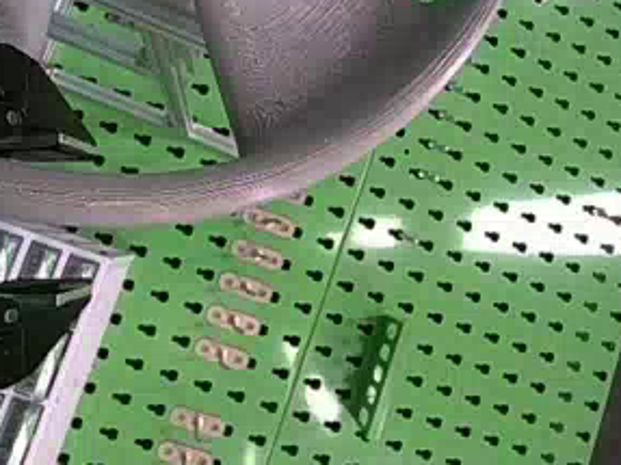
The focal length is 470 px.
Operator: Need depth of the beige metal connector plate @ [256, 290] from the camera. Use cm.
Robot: 67.5 cm
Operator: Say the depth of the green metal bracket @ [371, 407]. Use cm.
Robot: 64.0 cm
